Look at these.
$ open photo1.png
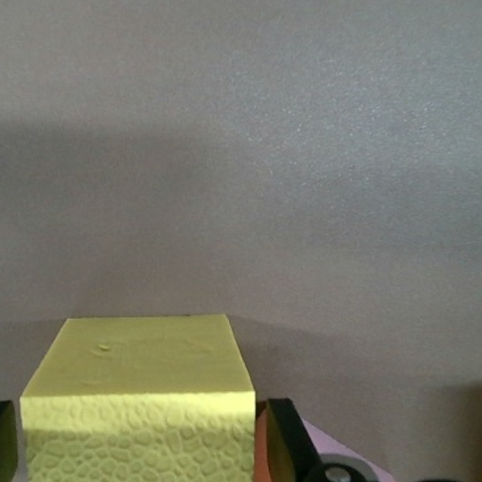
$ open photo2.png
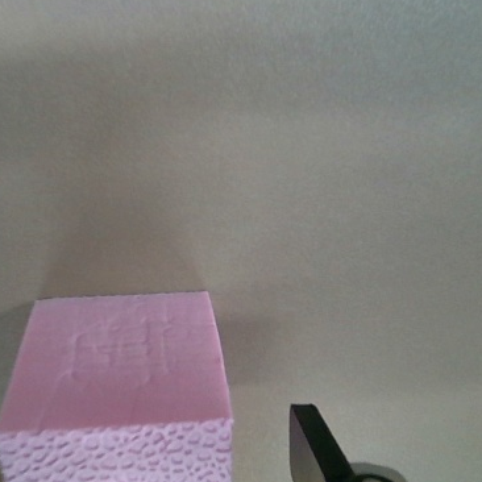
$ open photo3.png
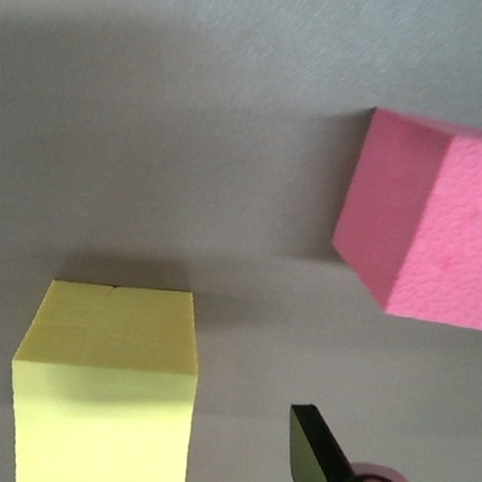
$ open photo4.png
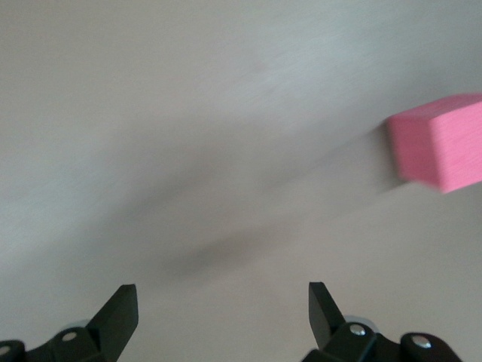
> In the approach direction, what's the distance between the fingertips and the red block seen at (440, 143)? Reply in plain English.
The red block seen at (440, 143): 5.7 cm.
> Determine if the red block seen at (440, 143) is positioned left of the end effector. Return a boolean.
False
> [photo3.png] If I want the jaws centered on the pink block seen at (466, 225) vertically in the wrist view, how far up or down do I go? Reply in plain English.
A correction of 6.2 cm up.
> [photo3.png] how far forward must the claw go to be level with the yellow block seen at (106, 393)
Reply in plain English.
Looks like 0.8 cm.
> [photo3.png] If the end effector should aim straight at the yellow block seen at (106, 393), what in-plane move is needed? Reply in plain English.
Go 1.2 cm to the left and 0.4 cm up.
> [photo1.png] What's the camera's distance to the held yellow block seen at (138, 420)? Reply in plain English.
The depth is 12.9 cm.
